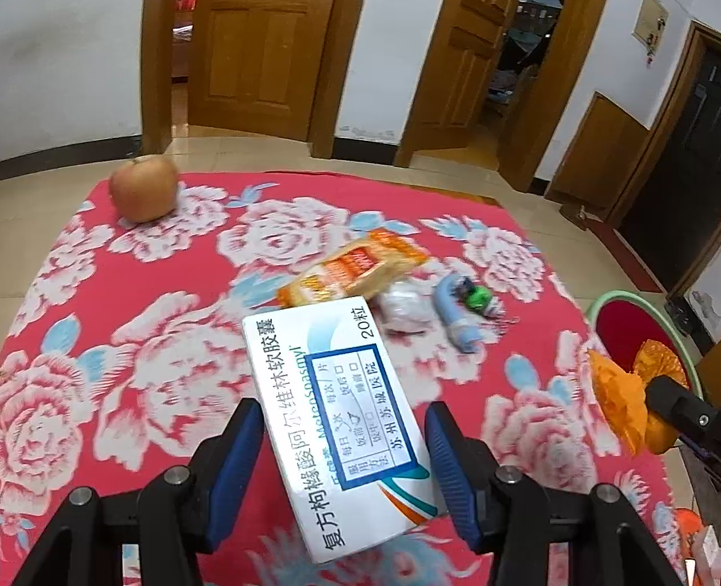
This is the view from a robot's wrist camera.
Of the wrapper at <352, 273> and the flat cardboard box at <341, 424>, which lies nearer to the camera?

the flat cardboard box

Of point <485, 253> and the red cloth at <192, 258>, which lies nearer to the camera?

the red cloth at <192, 258>

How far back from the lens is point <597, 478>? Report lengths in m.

0.198 meters

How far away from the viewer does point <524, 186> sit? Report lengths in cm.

212.2 centimeters

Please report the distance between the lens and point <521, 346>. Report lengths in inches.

11.1 inches

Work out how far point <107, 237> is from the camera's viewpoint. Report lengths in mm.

268 millimeters

